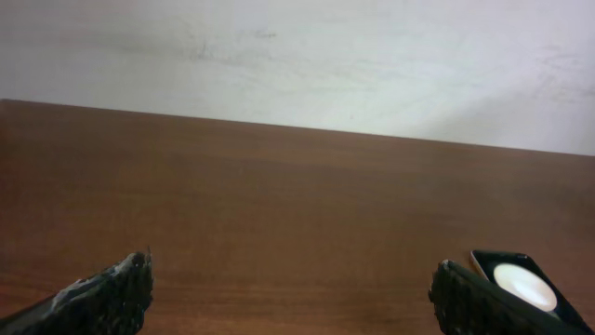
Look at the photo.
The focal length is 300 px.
Measured at the fingertips, my distance to the phone is 349 mm.
